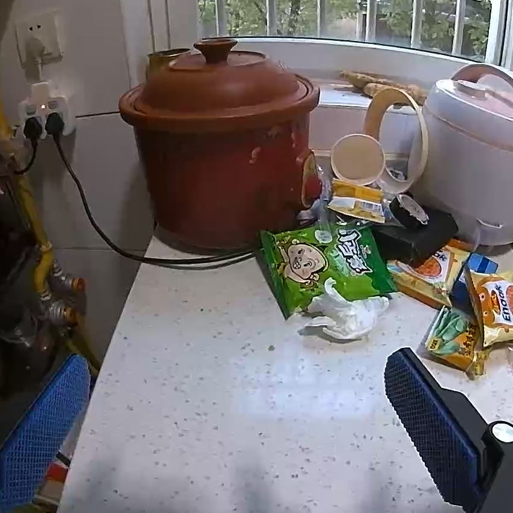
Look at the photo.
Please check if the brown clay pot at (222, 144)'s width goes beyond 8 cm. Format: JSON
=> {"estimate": true}
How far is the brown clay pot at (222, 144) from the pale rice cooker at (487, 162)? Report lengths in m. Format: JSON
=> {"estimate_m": 0.304}
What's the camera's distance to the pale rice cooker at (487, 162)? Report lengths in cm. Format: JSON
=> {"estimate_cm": 35.1}
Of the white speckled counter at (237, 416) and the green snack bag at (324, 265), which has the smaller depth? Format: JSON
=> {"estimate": "white speckled counter"}
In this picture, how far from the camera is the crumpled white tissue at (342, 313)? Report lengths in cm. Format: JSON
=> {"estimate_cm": 34.6}
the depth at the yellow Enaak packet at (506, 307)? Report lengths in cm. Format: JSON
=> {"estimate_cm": 31.5}
